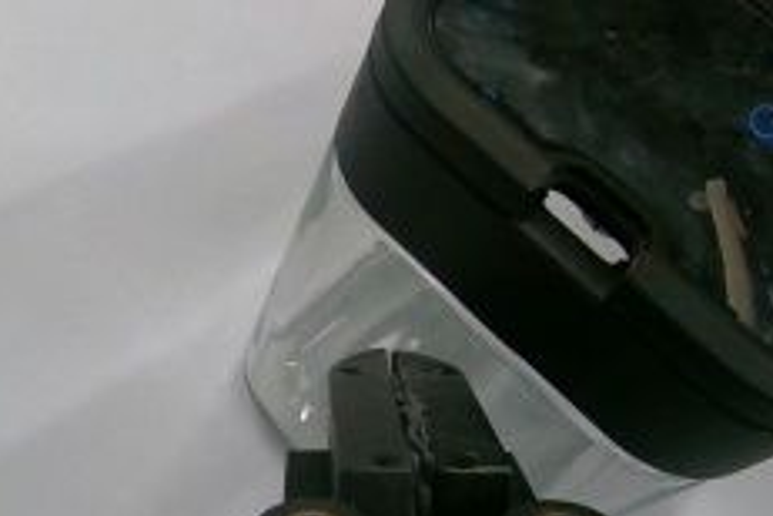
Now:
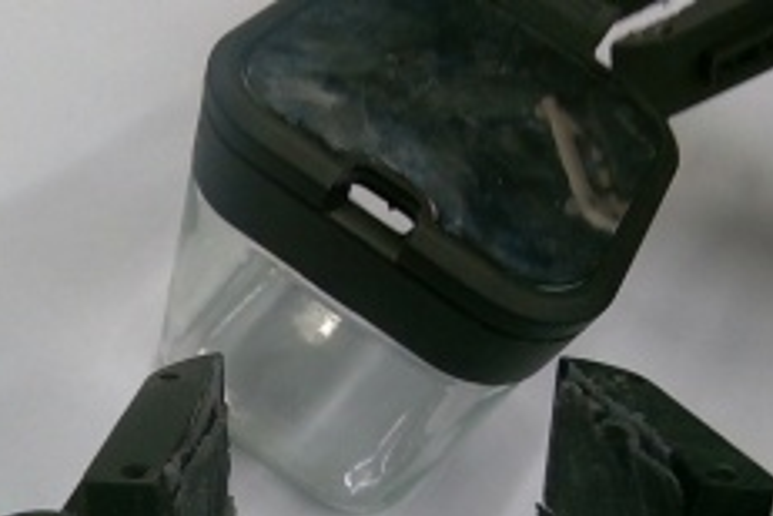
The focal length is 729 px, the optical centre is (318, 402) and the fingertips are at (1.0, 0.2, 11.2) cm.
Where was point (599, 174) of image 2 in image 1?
out of view
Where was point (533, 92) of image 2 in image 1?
out of view
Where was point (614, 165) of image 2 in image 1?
out of view
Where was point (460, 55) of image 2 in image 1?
[694, 44]
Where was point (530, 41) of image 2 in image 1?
out of view
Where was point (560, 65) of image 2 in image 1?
out of view
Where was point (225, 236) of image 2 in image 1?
[360, 229]
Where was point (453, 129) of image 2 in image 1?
[689, 135]
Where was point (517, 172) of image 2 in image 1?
[767, 203]
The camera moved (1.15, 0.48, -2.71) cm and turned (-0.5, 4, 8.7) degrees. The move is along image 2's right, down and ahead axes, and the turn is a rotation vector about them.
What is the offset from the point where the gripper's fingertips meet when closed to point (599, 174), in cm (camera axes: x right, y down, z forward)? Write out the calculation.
In image 1: out of view, so can't triangulate
Depth ≈ 12.2 cm
Right of the camera = (x − centre x) × depth / focal length = (599 − 318) × 12.2 / 729 = 4.7 cm
Down from the camera = (y − centre y) × depth / focal length = (174 − 402) × 12.2 / 729 = -3.8 cm
Offset = (right, down, depth) − fingertips = (4.7, -3.8, 12.2) − (1.0, 0.2, 11.2) = (3.7, -4.0, 1.0) cm
Is that point where the fingertips would close? no
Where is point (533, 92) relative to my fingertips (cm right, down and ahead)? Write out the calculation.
In image 1: out of view, so can't triangulate
Depth ≈ 12.9 cm
Right of the camera = (x − centre x) × depth / focal length = (533 − 318) × 12.9 / 729 = 3.8 cm
Down from the camera = (y − centre y) × depth / focal length = (92 − 402) × 12.9 / 729 = -5.5 cm
Offset = (right, down, depth) − fingertips = (3.8, -5.5, 12.9) − (1.0, 0.2, 11.2) = (2.8, -5.7, 1.7) cm
Is that point where the fingertips would close? no
